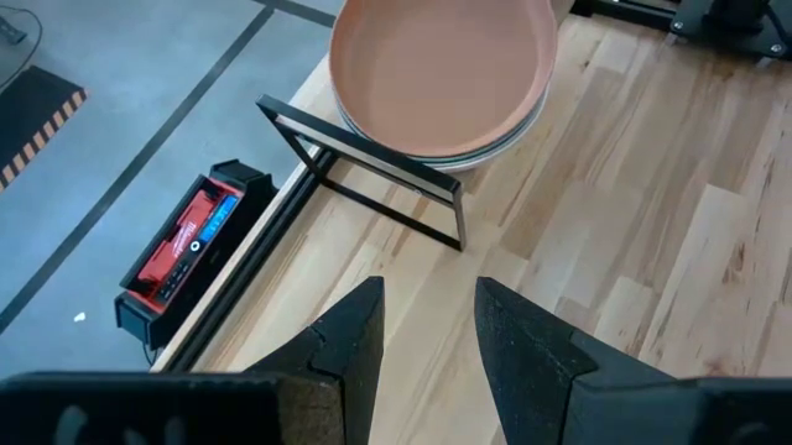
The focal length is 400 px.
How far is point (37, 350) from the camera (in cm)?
142.9
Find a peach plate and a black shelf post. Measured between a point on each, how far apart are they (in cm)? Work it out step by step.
Peach plate: pixel (439, 67), depth ≈ 34.9 cm
Black shelf post: pixel (373, 199), depth ≈ 50.7 cm
Gap across the image ≈ 12.5 cm
Depth gap = 50.7 - 34.9 = 15.8 cm
Straight-line distance = √(gap across the image² + depth gap²) = √(12.5² + 15.8²) = 20.1 cm
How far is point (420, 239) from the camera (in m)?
0.478
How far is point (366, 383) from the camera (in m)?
0.076
